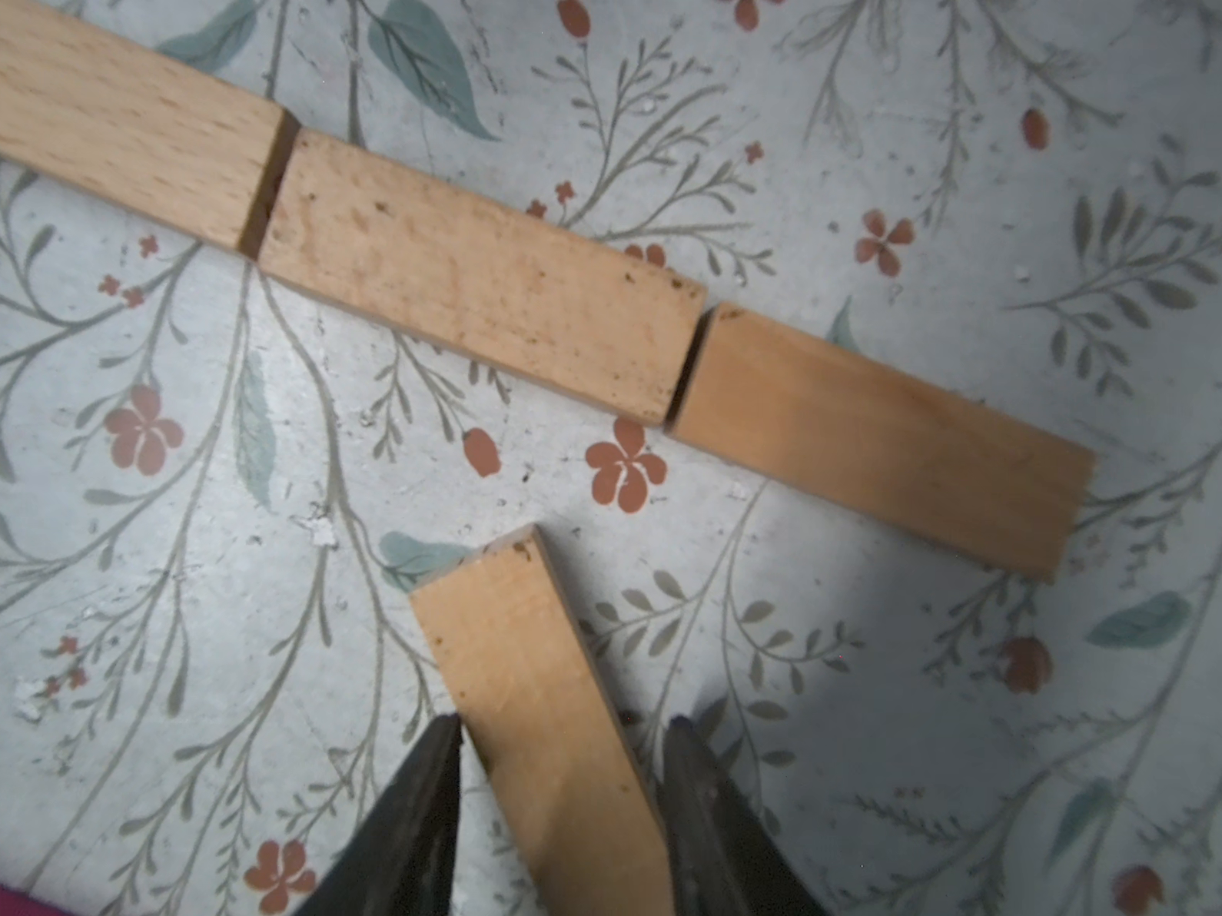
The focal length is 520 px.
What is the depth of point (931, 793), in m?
0.109
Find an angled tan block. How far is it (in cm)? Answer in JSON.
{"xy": [793, 408], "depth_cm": 9.3}
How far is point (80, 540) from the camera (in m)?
0.103
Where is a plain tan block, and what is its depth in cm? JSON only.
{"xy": [532, 702], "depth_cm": 9.2}
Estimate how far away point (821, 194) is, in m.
0.106
